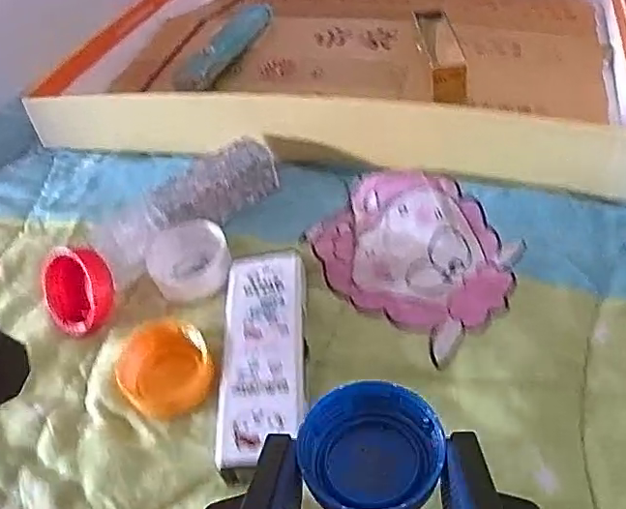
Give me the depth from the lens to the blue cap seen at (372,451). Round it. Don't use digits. twelve centimetres
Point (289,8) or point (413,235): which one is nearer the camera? point (413,235)
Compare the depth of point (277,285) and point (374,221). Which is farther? point (374,221)
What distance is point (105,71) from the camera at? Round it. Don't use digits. thirty-four centimetres
